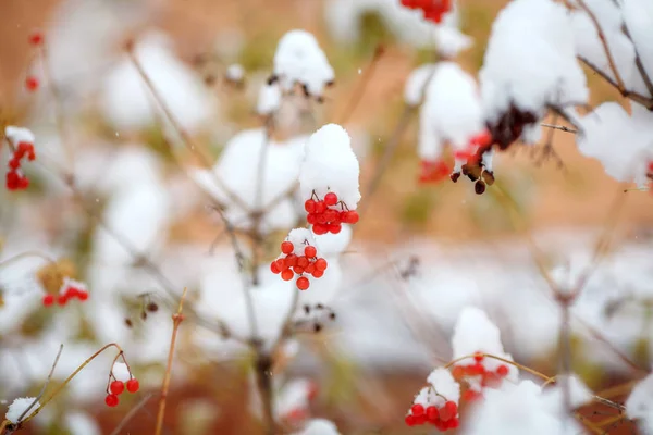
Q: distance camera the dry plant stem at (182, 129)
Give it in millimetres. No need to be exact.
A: 766mm, roughly.
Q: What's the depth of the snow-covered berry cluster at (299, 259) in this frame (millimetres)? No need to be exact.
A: Close to 596mm.
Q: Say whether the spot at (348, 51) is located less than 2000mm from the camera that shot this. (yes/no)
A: Yes.
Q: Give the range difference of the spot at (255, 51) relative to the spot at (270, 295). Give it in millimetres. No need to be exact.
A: Around 149mm, I think.
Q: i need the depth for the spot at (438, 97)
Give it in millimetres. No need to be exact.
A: Depth: 813mm.
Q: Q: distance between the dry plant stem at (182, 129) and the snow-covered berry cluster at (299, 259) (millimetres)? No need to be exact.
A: It's about 231mm.
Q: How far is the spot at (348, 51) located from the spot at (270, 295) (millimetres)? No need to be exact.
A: Roughly 327mm.
